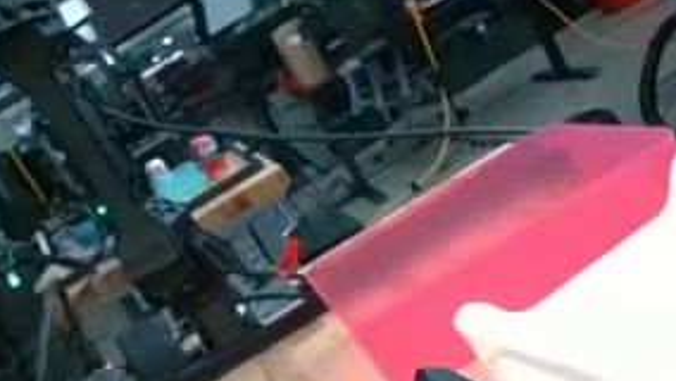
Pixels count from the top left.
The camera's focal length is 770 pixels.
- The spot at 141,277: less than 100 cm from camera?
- yes
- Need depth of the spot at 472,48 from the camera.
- The camera sees the spot at 472,48 at a depth of 450.9 cm.
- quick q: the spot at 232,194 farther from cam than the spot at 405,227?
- yes
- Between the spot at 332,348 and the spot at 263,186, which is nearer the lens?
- Of the two, the spot at 263,186 and the spot at 332,348, the one nearest the camera is the spot at 332,348.
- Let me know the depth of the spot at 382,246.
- Seen from the camera, the spot at 382,246 lies at a depth of 70.0 cm.
